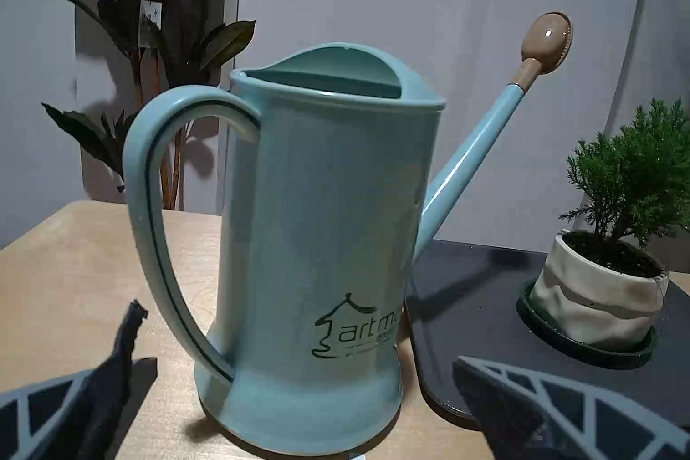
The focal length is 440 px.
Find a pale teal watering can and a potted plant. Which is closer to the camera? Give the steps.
Pale teal watering can: at (311, 234), depth ≈ 21.5 cm
Potted plant: at (613, 259), depth ≈ 38.6 cm
Comparison: 21.5 < 38.6
Answer: pale teal watering can
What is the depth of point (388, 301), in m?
0.247
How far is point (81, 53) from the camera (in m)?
1.375
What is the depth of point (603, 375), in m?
0.351
